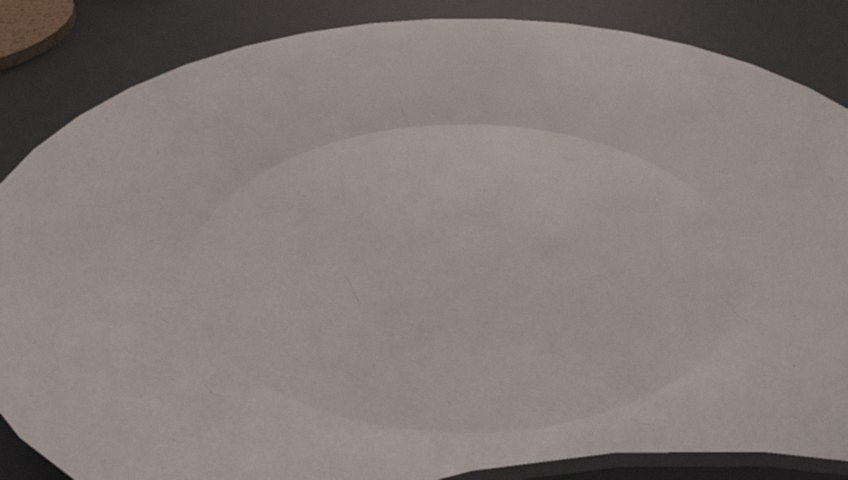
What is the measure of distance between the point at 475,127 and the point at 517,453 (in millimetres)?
137

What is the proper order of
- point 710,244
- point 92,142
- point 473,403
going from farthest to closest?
point 92,142 > point 710,244 > point 473,403

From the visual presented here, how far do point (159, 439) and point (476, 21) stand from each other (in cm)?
19.6

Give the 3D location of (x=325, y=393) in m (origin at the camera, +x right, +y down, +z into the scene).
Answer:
(-0.020, 0.031, 0.263)

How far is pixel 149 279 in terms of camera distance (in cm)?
29.4

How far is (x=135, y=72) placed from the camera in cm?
40.3

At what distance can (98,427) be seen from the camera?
24.1cm

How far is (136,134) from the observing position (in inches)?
13.42

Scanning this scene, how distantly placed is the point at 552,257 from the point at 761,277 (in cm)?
4.7

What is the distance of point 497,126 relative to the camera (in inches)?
14.16

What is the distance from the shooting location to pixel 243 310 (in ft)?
0.945

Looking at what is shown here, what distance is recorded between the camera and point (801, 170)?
322 mm

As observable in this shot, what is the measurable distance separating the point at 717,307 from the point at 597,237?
0.037 meters

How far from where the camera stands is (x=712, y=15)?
17.03 inches

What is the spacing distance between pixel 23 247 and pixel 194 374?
0.059 metres

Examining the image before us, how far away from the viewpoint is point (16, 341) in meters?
0.263

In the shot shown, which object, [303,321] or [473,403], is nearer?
[473,403]

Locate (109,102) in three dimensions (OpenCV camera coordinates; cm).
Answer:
(-8.5, -3.7, 35.1)

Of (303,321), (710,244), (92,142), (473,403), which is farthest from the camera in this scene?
(92,142)

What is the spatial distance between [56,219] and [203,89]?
0.234 feet

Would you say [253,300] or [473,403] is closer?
[473,403]

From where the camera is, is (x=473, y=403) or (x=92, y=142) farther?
(x=92, y=142)

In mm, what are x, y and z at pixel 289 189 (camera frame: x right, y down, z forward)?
(-34, -13, 332)
